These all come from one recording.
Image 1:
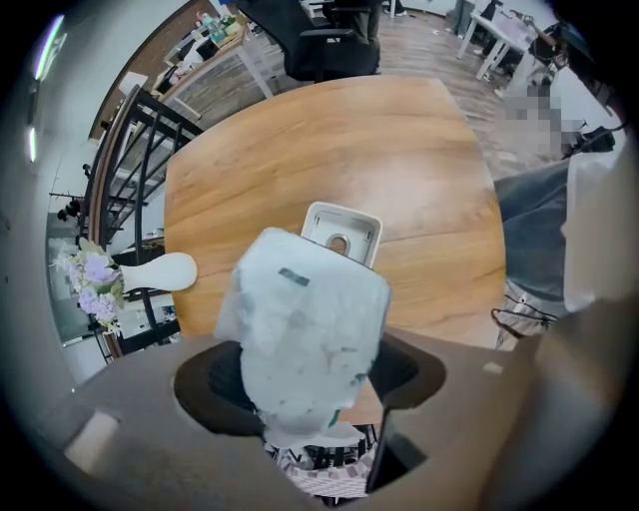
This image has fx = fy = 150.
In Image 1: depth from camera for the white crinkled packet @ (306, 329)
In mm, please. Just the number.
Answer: 66
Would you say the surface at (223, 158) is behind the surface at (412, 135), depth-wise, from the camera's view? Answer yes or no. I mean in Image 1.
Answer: Yes.
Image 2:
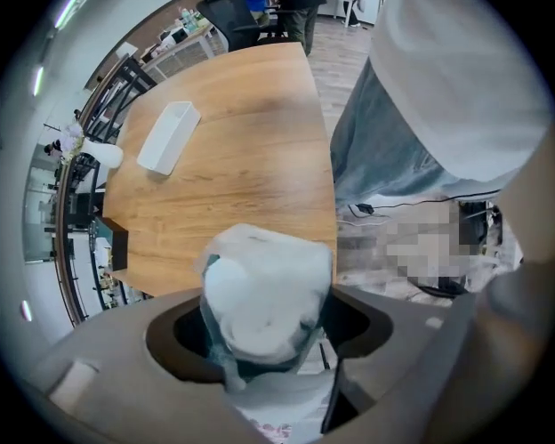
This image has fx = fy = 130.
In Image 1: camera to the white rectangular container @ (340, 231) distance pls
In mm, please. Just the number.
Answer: 285
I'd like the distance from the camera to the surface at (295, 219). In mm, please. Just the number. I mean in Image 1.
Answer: 311
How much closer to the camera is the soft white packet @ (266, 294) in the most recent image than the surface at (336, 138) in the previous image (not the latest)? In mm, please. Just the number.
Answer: 223
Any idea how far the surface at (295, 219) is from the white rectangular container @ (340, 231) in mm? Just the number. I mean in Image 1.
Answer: 100
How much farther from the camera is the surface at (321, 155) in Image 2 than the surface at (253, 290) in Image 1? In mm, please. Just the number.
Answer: 210
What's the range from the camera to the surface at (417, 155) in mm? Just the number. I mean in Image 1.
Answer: 256
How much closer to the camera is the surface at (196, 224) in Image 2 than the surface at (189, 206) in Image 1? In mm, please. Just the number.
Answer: 65
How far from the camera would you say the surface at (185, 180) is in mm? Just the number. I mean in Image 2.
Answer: 313
